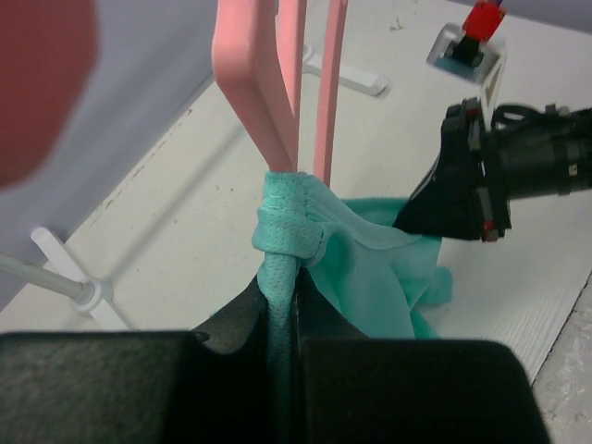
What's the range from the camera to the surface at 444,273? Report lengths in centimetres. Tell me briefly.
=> In camera coordinates, the surface at 444,273 has a depth of 45.9 cm.
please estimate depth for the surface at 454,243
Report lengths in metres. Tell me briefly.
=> The surface at 454,243 is at a depth of 0.489 m.
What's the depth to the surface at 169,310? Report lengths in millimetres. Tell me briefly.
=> From where the picture was taken, the surface at 169,310 is about 543 mm away.
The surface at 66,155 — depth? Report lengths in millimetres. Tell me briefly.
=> Relative to the camera, the surface at 66,155 sits at a depth of 616 mm.
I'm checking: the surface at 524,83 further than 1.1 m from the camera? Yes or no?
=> No.
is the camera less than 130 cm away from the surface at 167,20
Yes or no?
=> Yes.
